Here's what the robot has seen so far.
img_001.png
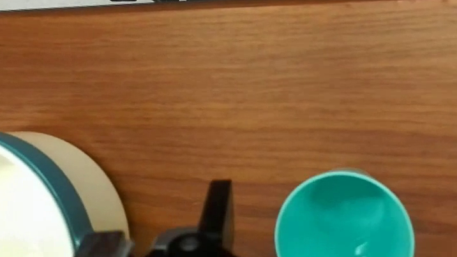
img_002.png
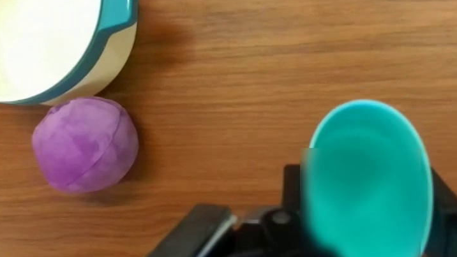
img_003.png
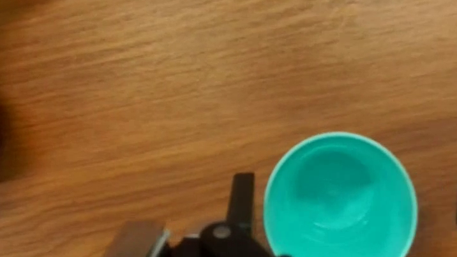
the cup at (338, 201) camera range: 213 mm.
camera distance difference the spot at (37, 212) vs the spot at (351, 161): 39 mm.
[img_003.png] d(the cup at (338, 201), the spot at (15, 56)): 178 mm.
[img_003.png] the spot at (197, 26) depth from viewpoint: 232 mm.
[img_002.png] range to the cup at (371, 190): 143 mm.
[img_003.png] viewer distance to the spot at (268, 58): 224 mm.
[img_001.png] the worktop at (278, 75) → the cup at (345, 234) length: 87 mm.
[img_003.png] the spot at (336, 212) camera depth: 213 mm.
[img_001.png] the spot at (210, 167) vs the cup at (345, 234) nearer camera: The cup at (345, 234).
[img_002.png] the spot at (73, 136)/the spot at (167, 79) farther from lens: The spot at (167, 79).
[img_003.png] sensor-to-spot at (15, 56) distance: 253 mm.
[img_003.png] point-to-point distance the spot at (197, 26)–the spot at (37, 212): 124 mm.
